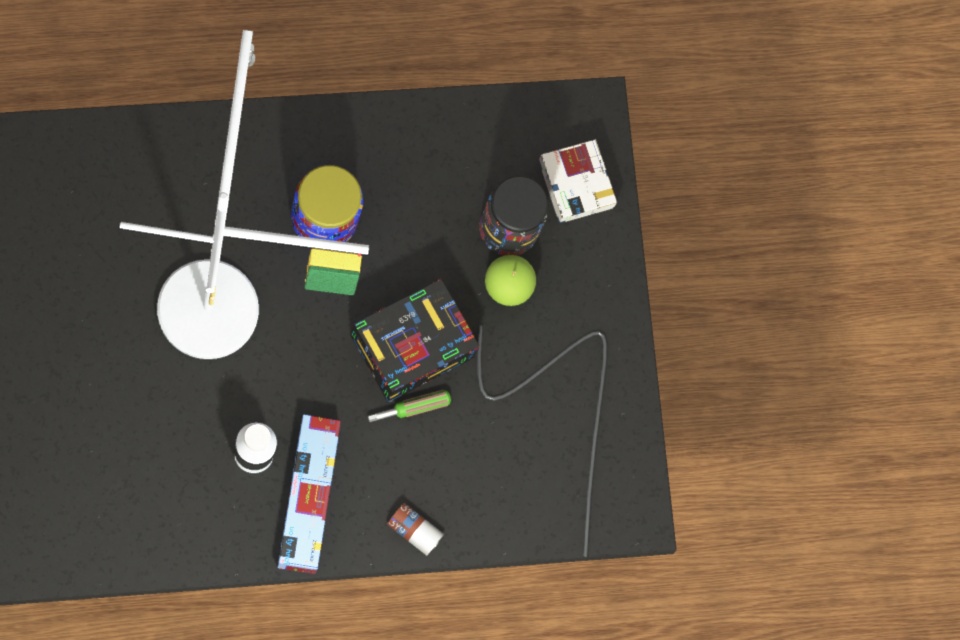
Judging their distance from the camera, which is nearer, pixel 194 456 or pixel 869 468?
pixel 194 456

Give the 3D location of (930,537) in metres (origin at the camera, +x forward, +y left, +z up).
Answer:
(4.827, -0.632, -0.305)

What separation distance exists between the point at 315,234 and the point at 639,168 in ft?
2.887

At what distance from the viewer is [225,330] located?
4.155 meters

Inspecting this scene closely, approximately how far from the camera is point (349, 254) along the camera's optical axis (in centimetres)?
384.5

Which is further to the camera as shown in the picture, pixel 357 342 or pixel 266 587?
pixel 266 587

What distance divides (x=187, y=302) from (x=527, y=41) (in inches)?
37.89

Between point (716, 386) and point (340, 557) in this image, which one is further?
point (716, 386)

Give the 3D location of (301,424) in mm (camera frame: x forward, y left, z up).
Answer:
(4124, 214, -125)

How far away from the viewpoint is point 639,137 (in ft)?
16.144

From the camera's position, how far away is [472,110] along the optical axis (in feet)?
14.012

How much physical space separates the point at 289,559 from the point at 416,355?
0.944ft

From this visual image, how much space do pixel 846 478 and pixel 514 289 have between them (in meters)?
0.858

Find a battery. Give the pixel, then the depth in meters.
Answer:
(415, 529), 4.104 meters

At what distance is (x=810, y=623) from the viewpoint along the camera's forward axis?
15.679 feet

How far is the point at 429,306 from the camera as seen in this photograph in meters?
4.139

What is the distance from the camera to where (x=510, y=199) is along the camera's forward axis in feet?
13.535

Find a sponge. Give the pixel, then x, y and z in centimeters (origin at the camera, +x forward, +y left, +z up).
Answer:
(332, 271), at (383.9, 16.4, 5.4)

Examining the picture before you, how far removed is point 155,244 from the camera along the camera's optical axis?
13.732 ft
